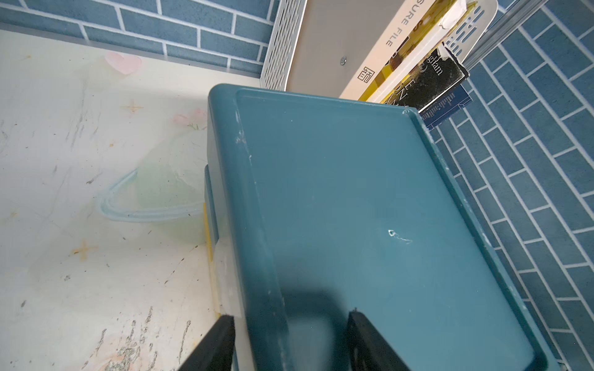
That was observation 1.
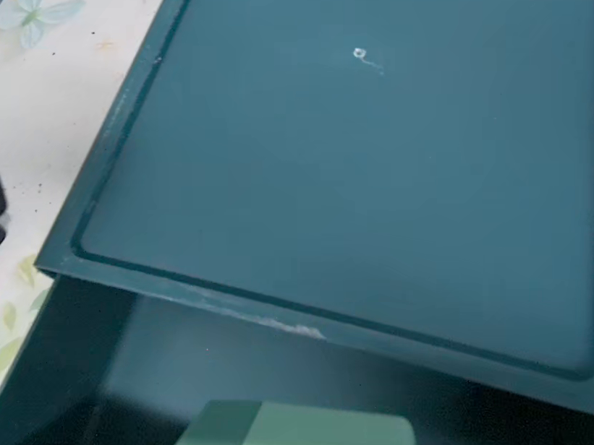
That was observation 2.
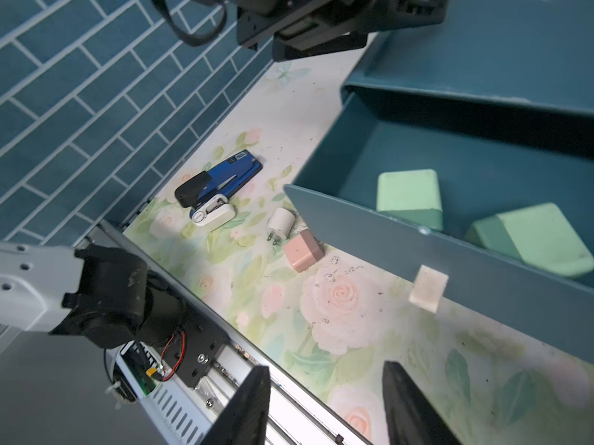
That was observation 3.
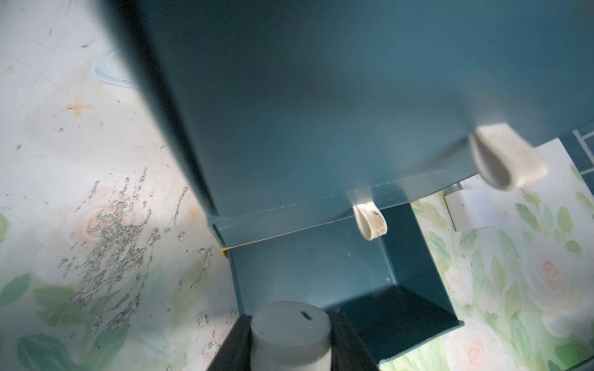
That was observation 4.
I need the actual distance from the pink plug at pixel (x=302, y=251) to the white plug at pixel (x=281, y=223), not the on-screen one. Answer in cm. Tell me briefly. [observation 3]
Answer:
Estimated: 5.7 centimetres.
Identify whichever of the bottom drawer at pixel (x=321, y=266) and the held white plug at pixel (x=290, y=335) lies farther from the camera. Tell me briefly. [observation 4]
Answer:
The bottom drawer is more distant.
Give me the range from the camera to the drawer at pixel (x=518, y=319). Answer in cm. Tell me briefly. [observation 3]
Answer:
Roughly 11.7 centimetres from the viewpoint.
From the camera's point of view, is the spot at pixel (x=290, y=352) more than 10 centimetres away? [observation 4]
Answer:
No
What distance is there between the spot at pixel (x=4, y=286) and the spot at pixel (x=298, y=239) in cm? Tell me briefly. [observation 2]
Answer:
About 38.1 centimetres apart.
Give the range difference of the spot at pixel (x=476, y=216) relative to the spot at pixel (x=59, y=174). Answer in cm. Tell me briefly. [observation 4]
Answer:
6.7 centimetres more distance.
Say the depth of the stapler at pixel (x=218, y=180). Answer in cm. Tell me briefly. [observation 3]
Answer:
That's 45.6 centimetres.
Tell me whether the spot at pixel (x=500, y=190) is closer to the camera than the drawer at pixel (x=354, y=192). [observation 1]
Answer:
No
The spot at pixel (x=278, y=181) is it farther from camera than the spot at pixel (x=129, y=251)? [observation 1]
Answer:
No
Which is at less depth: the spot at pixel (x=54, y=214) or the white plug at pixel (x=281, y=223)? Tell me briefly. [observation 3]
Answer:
Should be the white plug at pixel (x=281, y=223).
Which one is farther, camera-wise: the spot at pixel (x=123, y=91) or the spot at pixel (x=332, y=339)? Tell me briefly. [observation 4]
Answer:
The spot at pixel (x=123, y=91).
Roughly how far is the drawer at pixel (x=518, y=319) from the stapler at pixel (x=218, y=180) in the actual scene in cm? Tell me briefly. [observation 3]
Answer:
Approximately 43.7 centimetres.
